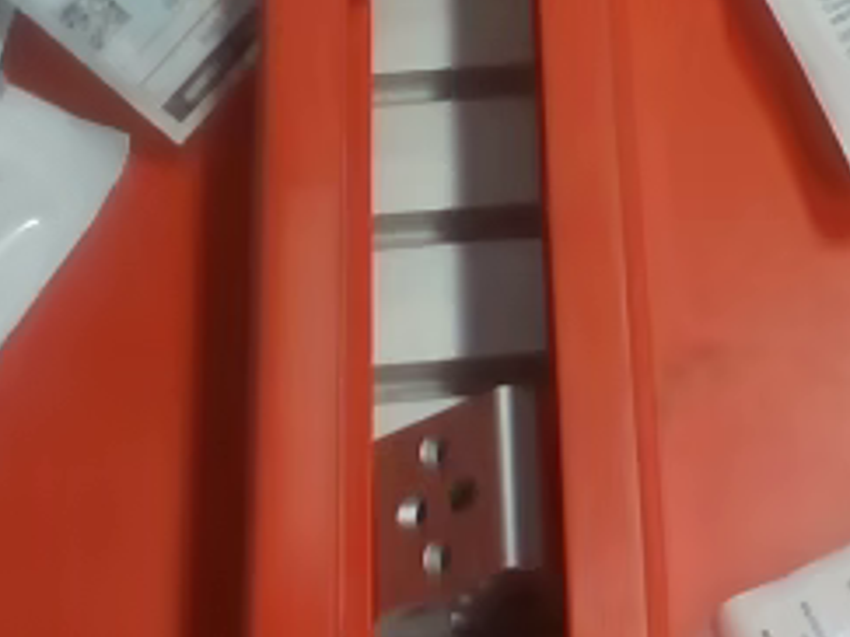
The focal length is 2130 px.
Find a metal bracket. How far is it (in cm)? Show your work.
Location: (459, 470)
Edges: (459, 404), (459, 621)
Size in pixels = 621 - 404 = 217 px
True size ≈ 4.6 cm
Depth = focal length × true size / size in pixels = 2130 × 4.6 / 217 = 45.2 cm
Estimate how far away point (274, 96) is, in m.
0.452
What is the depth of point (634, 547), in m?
0.405
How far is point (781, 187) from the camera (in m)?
0.524
